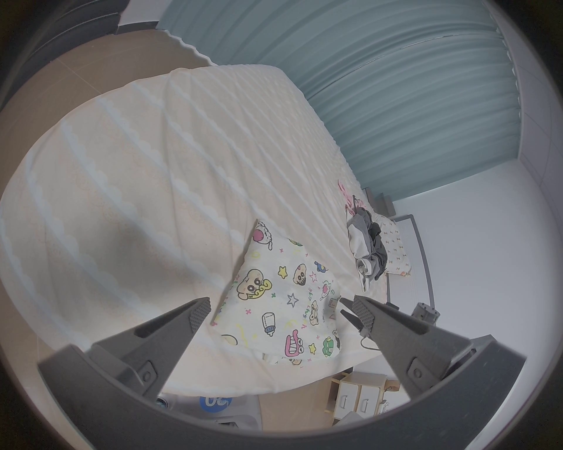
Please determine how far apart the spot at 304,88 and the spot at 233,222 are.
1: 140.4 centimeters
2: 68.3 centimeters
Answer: 1
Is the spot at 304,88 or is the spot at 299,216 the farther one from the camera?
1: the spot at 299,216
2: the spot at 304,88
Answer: 2
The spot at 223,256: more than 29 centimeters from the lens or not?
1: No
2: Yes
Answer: 1
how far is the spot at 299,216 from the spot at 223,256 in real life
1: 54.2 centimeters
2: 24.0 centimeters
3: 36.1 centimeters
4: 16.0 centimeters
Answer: 2
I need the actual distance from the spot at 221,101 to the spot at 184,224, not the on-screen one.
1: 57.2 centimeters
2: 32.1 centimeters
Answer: 2
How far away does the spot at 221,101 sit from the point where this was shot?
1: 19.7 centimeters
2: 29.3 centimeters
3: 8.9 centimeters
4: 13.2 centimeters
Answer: 2
